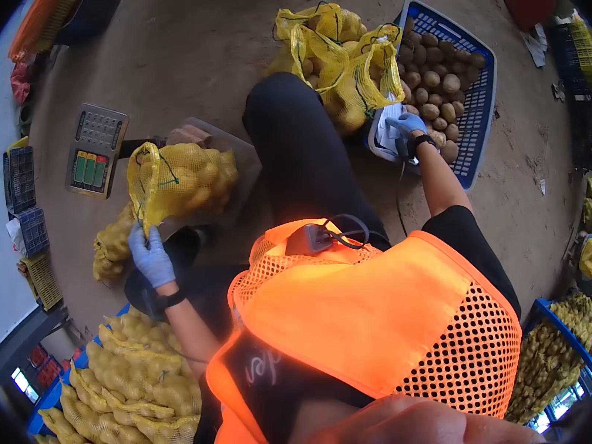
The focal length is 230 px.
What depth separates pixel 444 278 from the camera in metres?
0.157

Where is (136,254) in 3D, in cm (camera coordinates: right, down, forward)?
(-31.1, 6.6, 36.2)

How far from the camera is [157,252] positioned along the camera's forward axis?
14.72 inches

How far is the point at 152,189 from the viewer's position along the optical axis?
0.349 meters

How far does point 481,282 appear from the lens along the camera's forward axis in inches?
5.63

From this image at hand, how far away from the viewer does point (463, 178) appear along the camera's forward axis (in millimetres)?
537

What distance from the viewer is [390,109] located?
0.554 metres

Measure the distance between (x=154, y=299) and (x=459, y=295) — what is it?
48.4cm

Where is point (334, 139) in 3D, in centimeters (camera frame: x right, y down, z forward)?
(6.8, -14.3, 37.3)

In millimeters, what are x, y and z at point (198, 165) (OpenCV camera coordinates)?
(-231, -132, 493)

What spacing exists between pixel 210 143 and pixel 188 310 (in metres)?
0.545

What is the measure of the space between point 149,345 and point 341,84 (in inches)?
37.25

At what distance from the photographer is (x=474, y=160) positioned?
485 mm

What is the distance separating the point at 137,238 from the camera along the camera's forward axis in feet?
1.196

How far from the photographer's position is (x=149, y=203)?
354mm

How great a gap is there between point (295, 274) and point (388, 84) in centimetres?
44.1

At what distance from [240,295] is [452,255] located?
253mm
